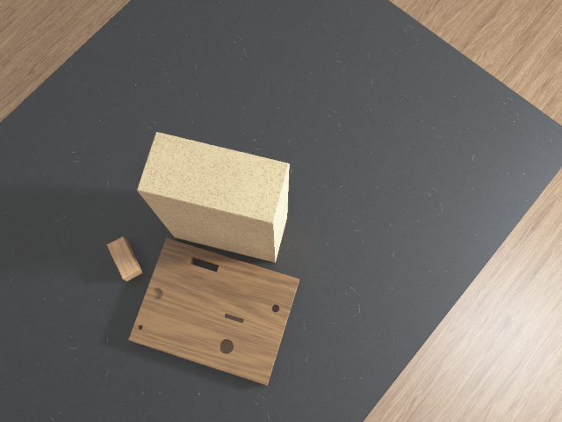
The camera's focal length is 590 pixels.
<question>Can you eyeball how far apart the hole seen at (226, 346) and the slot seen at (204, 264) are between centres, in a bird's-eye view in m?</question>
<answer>0.11 meters</answer>
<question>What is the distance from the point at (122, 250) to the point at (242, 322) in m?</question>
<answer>0.18 meters</answer>
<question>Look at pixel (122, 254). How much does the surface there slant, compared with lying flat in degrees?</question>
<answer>0°</answer>
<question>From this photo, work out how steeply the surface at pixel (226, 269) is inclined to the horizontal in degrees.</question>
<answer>0°</answer>
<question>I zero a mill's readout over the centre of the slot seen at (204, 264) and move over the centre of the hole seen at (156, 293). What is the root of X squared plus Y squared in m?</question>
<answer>0.07 meters</answer>
